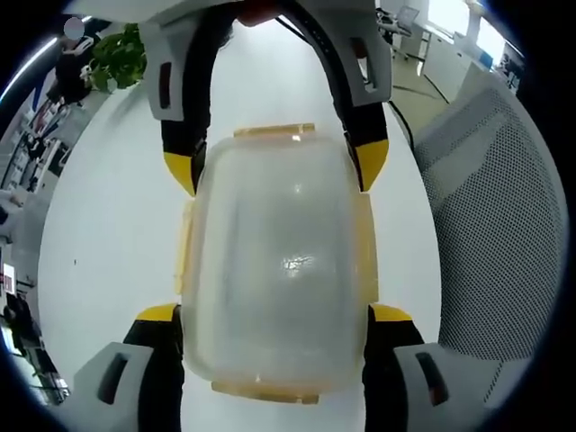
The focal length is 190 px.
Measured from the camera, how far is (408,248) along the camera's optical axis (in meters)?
0.157

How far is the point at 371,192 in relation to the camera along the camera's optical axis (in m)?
0.184

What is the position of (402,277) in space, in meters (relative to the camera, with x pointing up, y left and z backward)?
(-0.057, -0.115, -0.148)

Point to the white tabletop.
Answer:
[108, 234]

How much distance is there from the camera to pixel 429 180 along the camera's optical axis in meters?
0.196

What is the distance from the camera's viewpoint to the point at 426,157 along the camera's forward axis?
19.3 cm

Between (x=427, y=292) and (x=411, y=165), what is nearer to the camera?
(x=427, y=292)

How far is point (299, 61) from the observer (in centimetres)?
30.2

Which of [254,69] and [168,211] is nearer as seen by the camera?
[168,211]

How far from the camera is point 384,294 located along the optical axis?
146 mm

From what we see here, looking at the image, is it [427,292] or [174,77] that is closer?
[174,77]

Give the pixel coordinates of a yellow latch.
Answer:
[274,131]

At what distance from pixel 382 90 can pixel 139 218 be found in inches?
11.36

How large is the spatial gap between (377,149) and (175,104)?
0.386ft

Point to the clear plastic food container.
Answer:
(274, 270)

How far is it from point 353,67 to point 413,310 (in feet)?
0.650

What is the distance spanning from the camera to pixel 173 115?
83 millimetres

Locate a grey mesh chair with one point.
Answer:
(495, 234)

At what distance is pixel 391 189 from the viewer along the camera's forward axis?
0.181 meters

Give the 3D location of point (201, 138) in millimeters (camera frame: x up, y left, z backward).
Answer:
(50, 51, -106)

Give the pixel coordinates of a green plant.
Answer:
[112,56]

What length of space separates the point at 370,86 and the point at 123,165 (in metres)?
0.396
